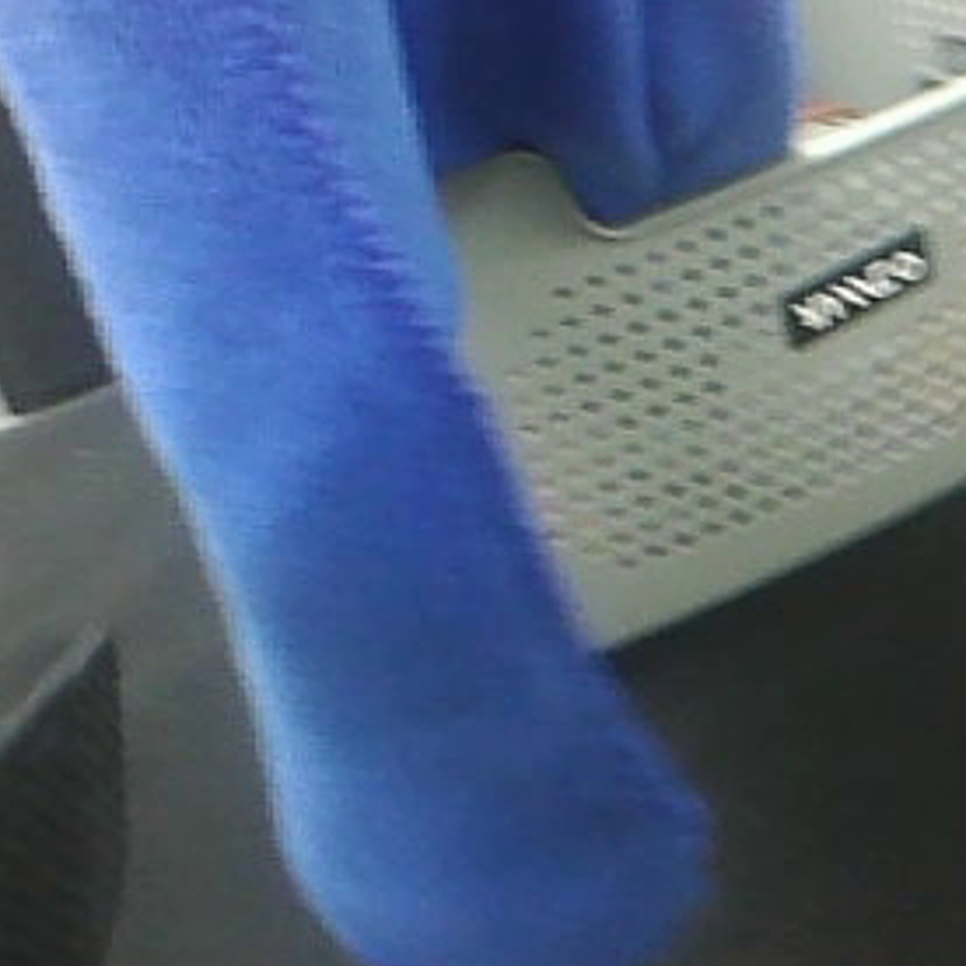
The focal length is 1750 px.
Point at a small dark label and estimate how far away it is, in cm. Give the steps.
Pixel: (859, 292)
Edge pixels: (785, 327), (928, 252)
Size in the image = √((928 − 785)² + (327 − 252)²) = 161 px
Physical size ≈ 4.8 cm
Distance from the camera = focal length × physical size ÷ size in the image = 1750 × 4.8 ÷ 161 = 52.2 cm
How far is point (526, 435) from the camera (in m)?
0.467
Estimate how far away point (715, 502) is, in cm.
49.9
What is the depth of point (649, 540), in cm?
49.5
